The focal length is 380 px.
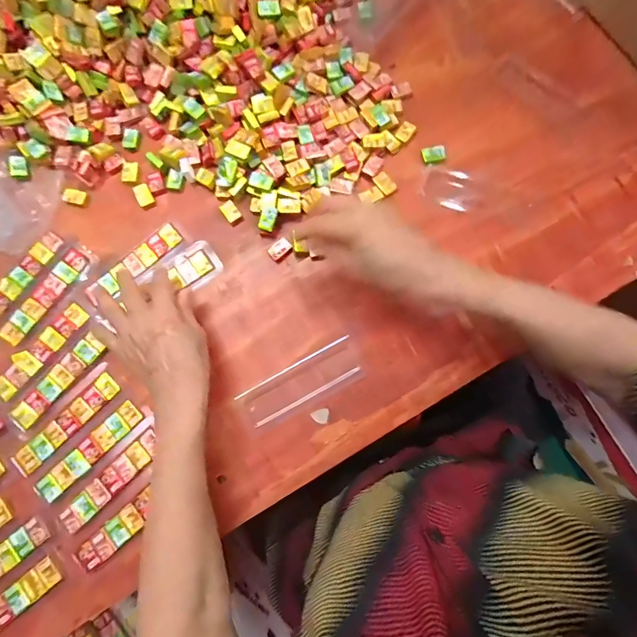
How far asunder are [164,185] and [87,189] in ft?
0.294

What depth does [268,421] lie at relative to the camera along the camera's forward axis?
0.395 m

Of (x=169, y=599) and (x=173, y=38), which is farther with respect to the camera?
(x=173, y=38)

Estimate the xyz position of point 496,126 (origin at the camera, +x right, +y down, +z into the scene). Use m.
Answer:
(0.210, -0.227, 0.454)

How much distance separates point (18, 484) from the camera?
38.3cm

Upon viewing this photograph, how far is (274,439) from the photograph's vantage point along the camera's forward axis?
39.5 cm

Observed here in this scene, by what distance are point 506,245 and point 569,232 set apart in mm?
74

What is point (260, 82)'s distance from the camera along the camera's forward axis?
1.479ft

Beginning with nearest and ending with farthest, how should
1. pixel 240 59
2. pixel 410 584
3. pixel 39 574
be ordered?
pixel 410 584 < pixel 39 574 < pixel 240 59

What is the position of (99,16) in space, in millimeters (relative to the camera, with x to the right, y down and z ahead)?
(-248, -342, 435)

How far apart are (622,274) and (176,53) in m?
0.573

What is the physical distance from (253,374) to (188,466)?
11.4cm

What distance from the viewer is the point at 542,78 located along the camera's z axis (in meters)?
0.467

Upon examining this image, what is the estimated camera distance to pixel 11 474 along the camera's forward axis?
1.270 feet

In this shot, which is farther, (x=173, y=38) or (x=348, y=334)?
(x=173, y=38)

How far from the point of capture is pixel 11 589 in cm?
36.3

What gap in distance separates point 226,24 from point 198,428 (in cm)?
46.7

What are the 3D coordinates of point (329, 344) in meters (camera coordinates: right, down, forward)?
(0.012, 0.028, 0.413)

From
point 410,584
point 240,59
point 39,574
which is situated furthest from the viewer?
point 240,59

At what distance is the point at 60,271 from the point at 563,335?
505mm

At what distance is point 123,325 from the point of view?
35.7 centimetres

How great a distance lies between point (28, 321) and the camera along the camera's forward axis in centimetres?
41.7

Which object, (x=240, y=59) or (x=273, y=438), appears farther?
(x=240, y=59)
